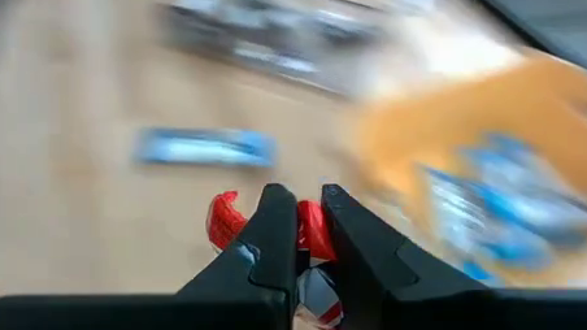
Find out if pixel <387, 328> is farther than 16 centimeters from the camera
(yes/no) no
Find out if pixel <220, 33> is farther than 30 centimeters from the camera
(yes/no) yes
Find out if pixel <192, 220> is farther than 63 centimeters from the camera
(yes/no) no
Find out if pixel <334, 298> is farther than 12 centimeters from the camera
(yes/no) no
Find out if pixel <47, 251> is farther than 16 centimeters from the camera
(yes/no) yes
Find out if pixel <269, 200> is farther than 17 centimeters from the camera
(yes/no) no
